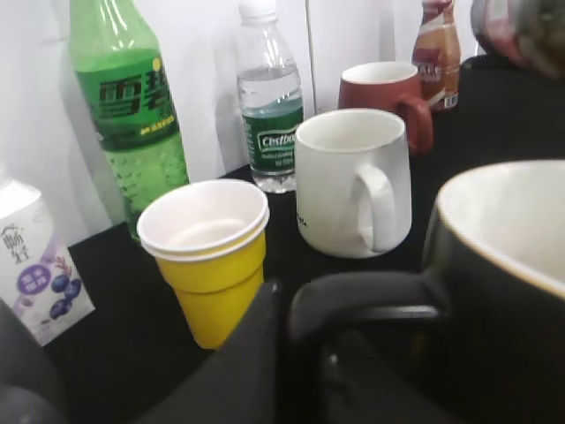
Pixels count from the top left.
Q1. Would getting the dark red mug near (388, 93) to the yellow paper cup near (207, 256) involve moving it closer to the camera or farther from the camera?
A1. closer

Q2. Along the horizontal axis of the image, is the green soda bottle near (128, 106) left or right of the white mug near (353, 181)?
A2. left

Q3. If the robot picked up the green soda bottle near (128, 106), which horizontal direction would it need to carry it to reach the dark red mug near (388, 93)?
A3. right

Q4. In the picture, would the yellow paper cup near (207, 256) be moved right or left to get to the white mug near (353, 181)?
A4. right

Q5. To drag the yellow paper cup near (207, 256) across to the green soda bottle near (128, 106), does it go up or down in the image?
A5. up

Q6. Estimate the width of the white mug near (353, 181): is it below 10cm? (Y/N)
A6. Y

